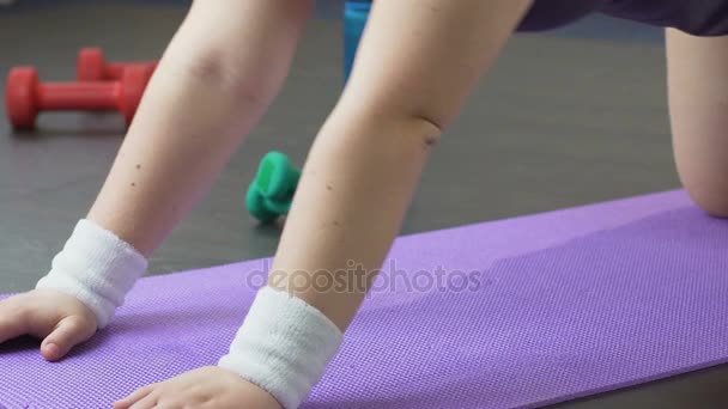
Query: Looking at this photo, what's the depth of the white terry wristband at [95, 269]?
Result: approx. 125 cm
Query: I'm checking: the red dumbbell at [72, 95] further than 90 cm from the camera? True or false?
Result: true
Query: Give me the direct distance from the point at [624, 227] to the red dumbbell at [72, 95].
Result: approx. 95 cm
Query: Tell me if the point at [624, 227] is nearer to the camera than 120 cm. True or false?
Result: false
